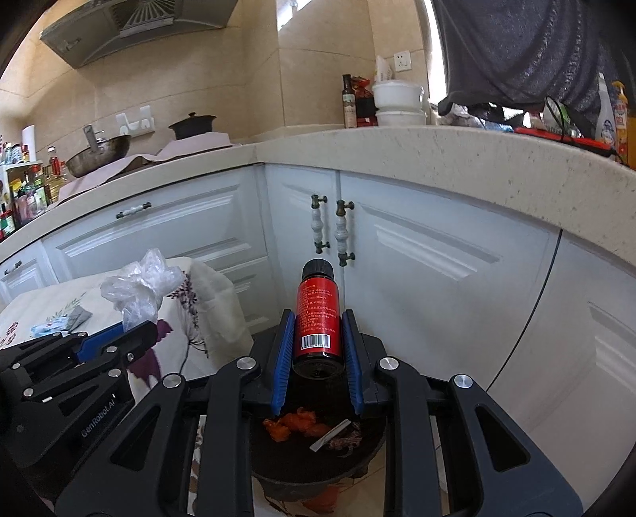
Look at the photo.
| the red bottle seen at (317, 340) breadth (mm) | 21 |
| the red bottle seen at (317, 340) z-depth (mm) | 102 |
